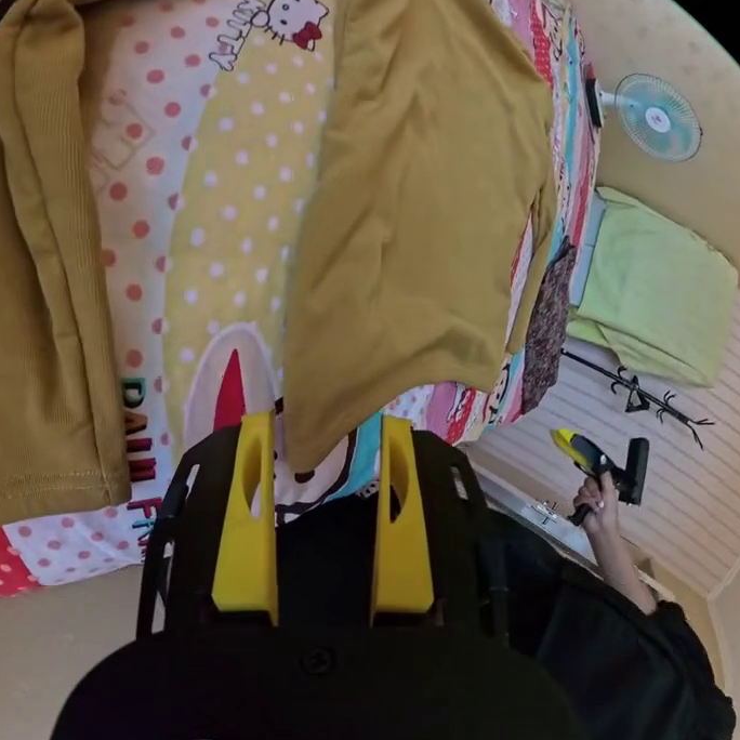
<question>Are the camera and pixel (x=352, y=262) separated by more than 40 centimeters?</question>
<answer>no</answer>
<question>how far is it pixel (x=452, y=582) to pixel (x=456, y=590)
Report lengths in cm.</question>
<answer>0.2 centimeters</answer>
<question>Give me the depth of pixel (x=219, y=585). Report lengths in cm.</question>
<answer>5.2 centimeters</answer>
<question>depth from camera for pixel (x=304, y=443)
Report lengths in cm.</question>
<answer>21.4 centimeters</answer>
<question>pixel (x=411, y=328) further than 10 centimeters from cam</question>
<answer>yes</answer>
<question>Estimate the true distance between pixel (x=411, y=328) and pixel (x=219, y=585). Report lengths in cm.</question>
<answer>24.9 centimeters</answer>
<question>How far away does pixel (x=391, y=342) sit from the point where this was shot? Report lengths in cm.</question>
<answer>25.9 centimeters</answer>
<question>What depth would a depth sensor at the camera report for pixel (x=456, y=590)? Report lengths in cm.</question>
<answer>5.8 centimeters</answer>
